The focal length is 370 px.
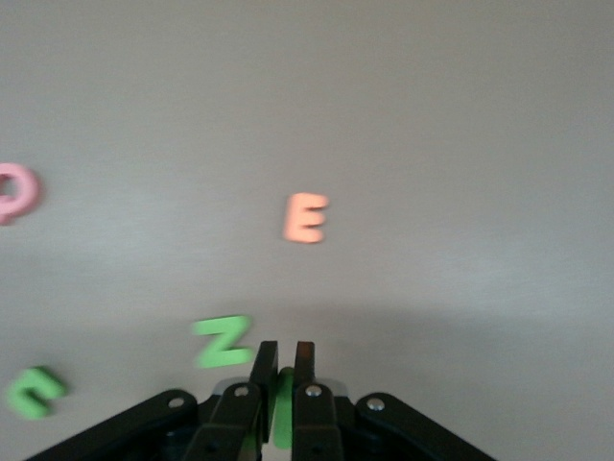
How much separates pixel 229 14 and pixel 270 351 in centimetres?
23.3

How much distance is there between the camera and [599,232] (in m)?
0.265

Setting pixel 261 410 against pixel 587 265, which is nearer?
pixel 261 410

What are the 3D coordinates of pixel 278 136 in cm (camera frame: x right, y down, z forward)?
(-2.1, -6.6, 25.3)

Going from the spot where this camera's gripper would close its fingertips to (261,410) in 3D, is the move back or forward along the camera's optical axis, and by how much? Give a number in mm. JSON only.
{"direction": "back", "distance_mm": 43}

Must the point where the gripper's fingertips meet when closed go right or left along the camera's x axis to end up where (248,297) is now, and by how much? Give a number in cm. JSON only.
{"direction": "left", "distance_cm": 2.9}

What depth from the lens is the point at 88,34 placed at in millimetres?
250

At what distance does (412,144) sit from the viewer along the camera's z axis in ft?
0.854

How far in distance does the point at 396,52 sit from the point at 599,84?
6.18 inches

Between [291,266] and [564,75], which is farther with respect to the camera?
[564,75]

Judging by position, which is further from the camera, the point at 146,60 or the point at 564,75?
the point at 564,75

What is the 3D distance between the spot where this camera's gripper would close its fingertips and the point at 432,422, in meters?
0.076

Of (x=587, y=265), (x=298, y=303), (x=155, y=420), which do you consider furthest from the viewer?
(x=587, y=265)

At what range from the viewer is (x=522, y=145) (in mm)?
268

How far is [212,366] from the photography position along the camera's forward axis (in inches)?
9.04

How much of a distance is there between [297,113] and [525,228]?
0.586ft

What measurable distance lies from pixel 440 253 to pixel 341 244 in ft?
0.227

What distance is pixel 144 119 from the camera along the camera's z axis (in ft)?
0.809

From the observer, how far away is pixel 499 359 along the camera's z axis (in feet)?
0.817

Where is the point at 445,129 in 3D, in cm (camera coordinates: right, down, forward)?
(9.7, -7.5, 26.4)

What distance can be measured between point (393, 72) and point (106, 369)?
275 mm

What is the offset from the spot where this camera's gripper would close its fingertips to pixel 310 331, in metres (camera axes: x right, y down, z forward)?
(0.011, 0.000, 0.076)

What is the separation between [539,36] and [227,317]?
12.03 inches

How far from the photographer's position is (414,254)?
0.827ft

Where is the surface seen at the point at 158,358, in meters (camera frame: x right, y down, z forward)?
(-0.094, 0.077, 0.231)

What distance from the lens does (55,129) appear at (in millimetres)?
241

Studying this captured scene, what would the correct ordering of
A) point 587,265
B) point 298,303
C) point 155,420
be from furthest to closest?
point 587,265
point 298,303
point 155,420
